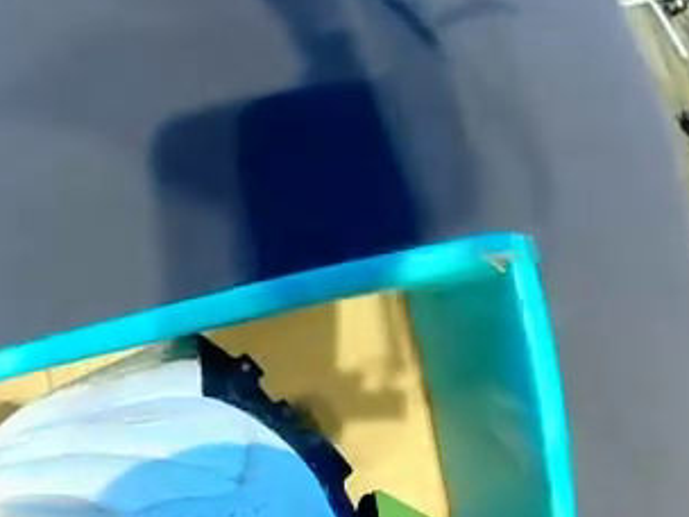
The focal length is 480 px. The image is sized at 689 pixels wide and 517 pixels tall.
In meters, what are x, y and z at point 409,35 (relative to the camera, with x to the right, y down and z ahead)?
(0.040, -0.141, 0.277)

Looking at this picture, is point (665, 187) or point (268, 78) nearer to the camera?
point (268, 78)

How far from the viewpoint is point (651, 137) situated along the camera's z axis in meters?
0.292

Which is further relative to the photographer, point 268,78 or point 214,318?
point 268,78

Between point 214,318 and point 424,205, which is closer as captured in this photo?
point 214,318

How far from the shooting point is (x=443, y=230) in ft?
0.883

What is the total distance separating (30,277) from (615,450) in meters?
0.395

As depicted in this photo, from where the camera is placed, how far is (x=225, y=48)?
26.5 centimetres

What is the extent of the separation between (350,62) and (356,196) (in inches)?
3.29

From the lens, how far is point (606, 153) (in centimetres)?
28.5

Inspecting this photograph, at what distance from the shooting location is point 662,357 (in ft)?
0.922

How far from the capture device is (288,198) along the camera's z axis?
0.859 ft

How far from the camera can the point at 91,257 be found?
24.8 cm

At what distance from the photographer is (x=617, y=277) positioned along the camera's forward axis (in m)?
0.280

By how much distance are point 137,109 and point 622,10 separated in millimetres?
362

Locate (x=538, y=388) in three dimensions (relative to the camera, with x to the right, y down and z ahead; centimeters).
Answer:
(5.5, 3.6, 12.4)

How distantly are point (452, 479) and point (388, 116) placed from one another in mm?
208

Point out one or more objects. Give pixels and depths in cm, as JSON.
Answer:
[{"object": "shoebox", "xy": [524, 413], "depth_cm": 13.5}]
